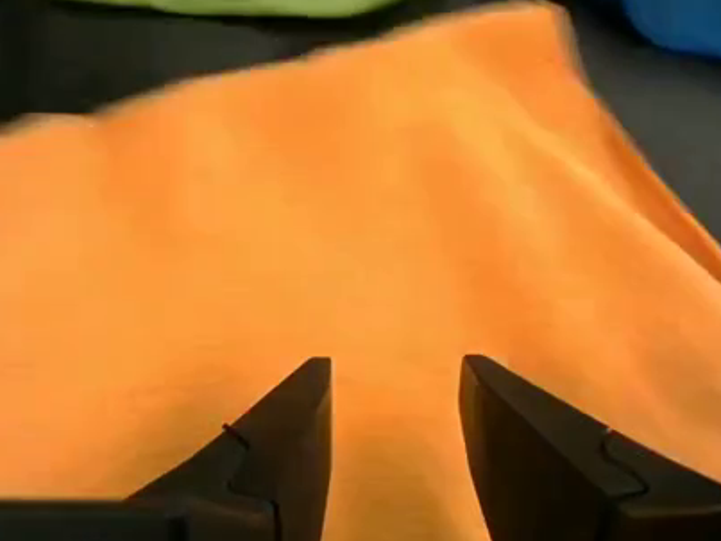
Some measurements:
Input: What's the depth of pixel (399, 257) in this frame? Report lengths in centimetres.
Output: I'd say 14.7 cm.
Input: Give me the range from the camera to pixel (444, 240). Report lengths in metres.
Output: Depth: 0.152 m.
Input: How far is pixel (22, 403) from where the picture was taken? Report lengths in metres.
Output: Close to 0.110 m.
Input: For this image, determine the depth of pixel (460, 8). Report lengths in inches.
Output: Pixel (460, 8) sits about 9.7 in away.
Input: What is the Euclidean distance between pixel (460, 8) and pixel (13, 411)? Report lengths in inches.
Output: Looks like 8.8 in.
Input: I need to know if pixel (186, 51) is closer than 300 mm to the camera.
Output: yep
